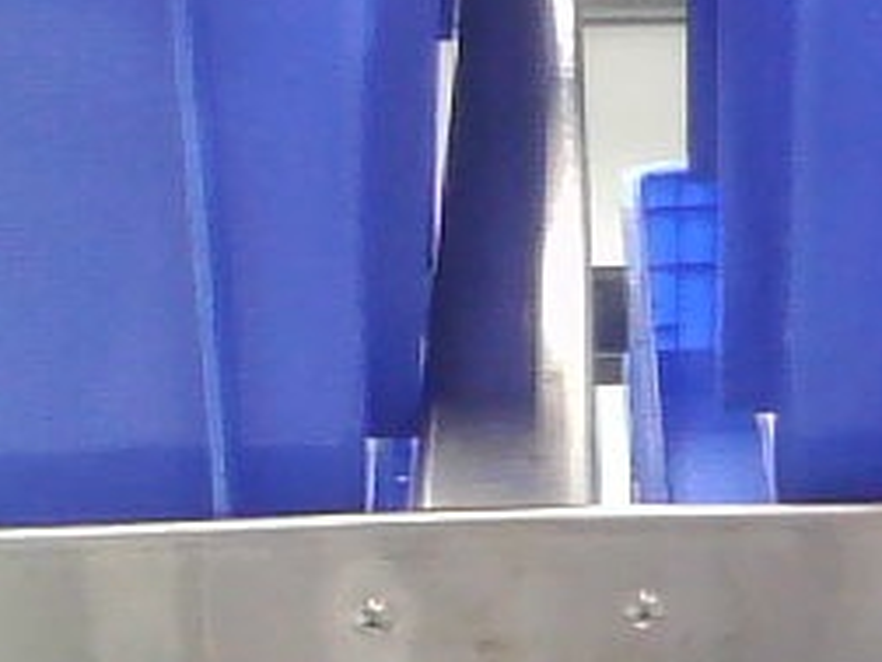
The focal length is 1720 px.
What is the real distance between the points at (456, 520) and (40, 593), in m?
0.09
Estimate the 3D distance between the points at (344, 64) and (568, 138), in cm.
18.1
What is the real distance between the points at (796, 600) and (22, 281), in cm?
17.1
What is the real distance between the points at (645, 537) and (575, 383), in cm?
4.8
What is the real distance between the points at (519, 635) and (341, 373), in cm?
7.0
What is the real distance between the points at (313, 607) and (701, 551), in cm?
8.3
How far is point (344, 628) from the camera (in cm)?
36.6
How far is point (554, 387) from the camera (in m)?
0.39
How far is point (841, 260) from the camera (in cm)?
33.6
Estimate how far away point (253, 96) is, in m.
0.31
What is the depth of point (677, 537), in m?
0.36
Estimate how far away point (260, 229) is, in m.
0.33
